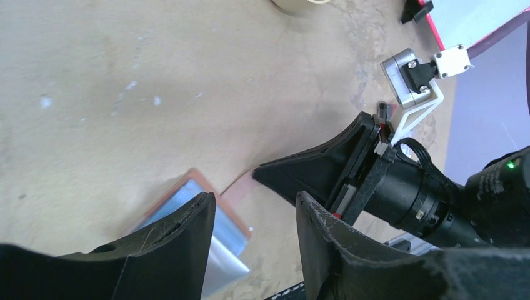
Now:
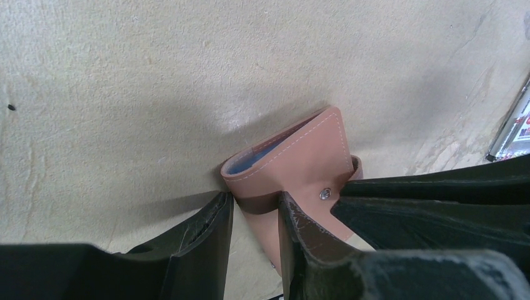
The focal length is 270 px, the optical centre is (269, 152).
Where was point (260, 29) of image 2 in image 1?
[164, 136]
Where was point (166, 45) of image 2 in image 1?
[109, 153]
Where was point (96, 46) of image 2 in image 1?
[70, 159]
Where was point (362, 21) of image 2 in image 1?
[229, 121]
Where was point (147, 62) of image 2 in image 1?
[98, 163]
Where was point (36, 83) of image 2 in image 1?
[37, 182]
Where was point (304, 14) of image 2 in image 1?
[189, 124]
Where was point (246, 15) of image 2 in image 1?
[154, 131]
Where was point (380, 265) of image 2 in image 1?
on the gripper
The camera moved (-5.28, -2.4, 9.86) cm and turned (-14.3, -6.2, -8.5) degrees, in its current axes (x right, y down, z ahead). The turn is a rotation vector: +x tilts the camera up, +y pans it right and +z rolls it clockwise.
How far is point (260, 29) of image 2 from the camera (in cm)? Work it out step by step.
In image 1: (164, 136)
Lens distortion: small
With the camera's turn undone = (164, 136) rotated by (14.3, 6.2, 8.5) degrees = (200, 54)
Parallax in x = 200 − 260 = -60 px
Pixels from centre = 200 − 269 = -69 px
Depth = (focal length × move right − pixels from centre × move ahead) / parallax = (270 × (-5.28) − (-69) × 9.86) / (-60) = (-1425.6 − (-680.34)) / (-60) = -745.26 / (-60) = 12.4 cm
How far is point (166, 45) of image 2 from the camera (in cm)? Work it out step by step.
In image 1: (109, 153)
Lens distortion: small
With the camera's turn undone = (109, 153) rotated by (14.3, 6.2, 8.5) degrees = (147, 65)
Parallax in y = 65 − 45 = 20 px
Pixels from centre = 65 − 152 = -87 px
Depth = (focal length × move down − pixels from centre × move ahead) / parallax = (270 × (-2.4) − (-87) × 9.86) / 20 = (-648 − (-857.82)) / 20 = 209.82 / 20 = 10.5 cm
